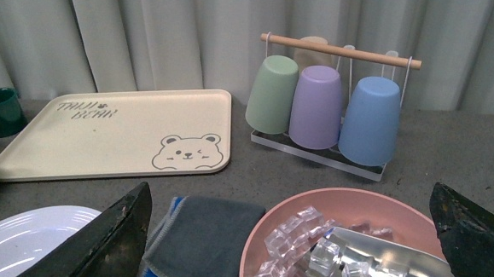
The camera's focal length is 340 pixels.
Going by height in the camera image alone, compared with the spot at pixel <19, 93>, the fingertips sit lower.
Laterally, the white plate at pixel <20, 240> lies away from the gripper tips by 289 mm to the left.
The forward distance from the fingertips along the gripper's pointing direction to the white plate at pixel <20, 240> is 194 mm.
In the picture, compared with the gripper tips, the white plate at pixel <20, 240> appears lower.
